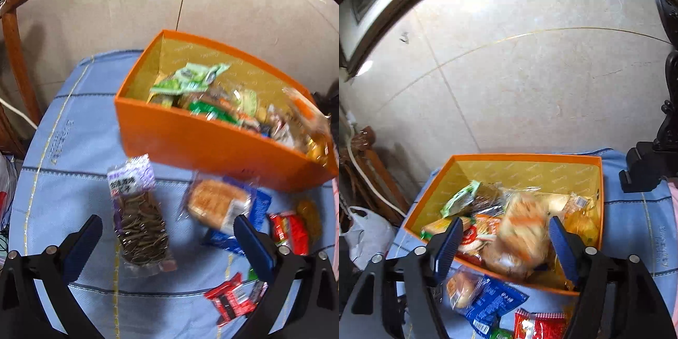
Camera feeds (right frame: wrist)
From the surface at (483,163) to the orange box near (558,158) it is 16.7 cm.
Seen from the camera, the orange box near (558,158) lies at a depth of 27.9 cm.
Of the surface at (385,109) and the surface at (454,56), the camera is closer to the surface at (454,56).
